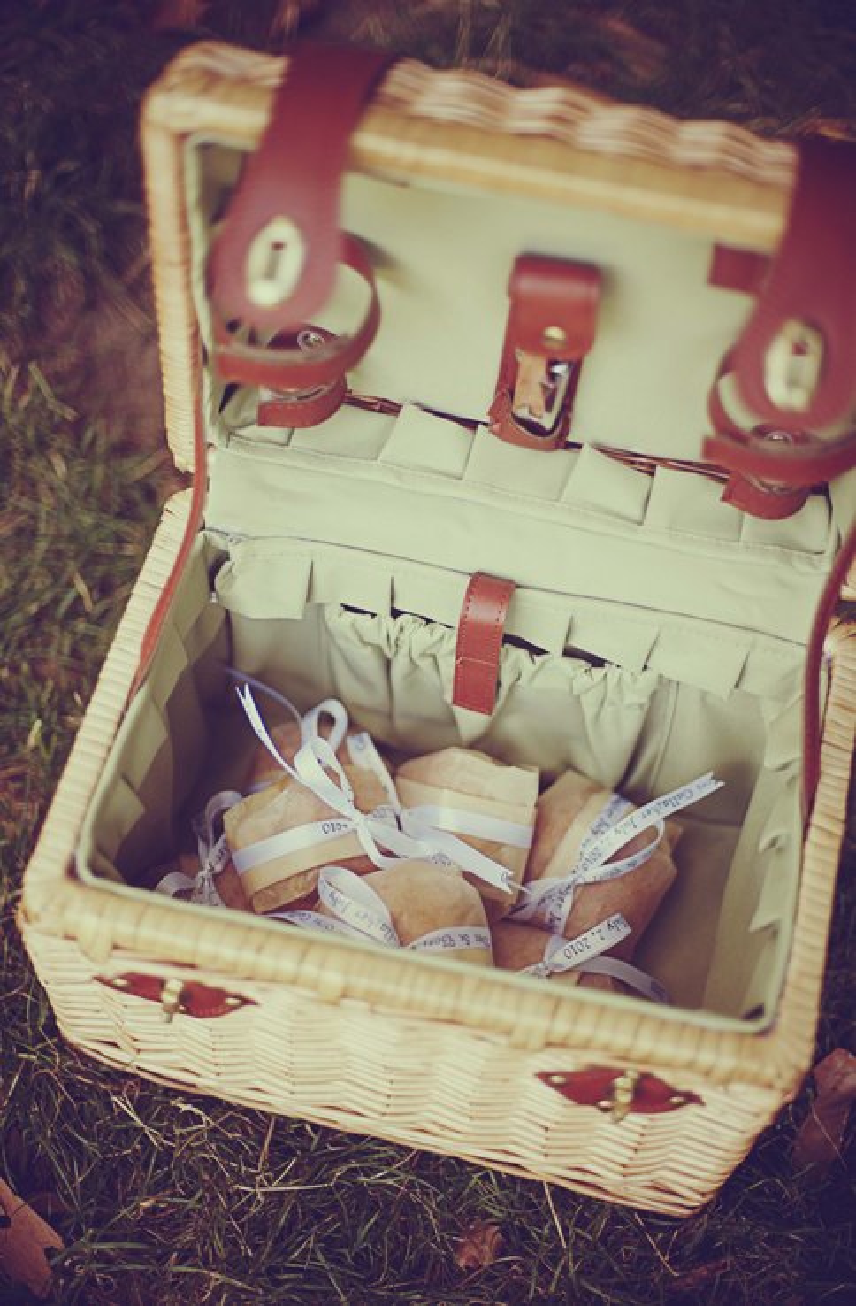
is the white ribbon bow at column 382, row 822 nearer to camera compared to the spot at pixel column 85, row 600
yes
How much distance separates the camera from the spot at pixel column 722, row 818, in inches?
33.9
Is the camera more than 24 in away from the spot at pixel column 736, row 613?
yes
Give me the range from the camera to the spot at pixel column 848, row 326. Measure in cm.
62.7
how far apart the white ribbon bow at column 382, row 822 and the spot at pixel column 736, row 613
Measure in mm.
179
